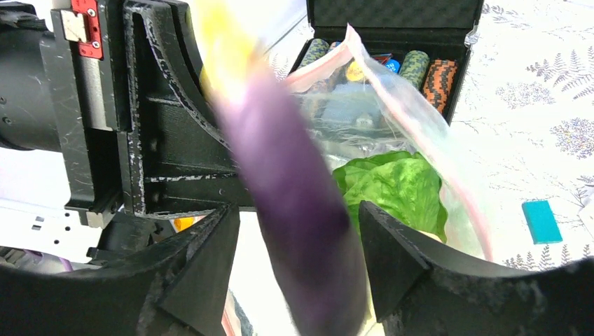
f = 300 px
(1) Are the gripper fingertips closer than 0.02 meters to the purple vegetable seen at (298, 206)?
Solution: Yes.
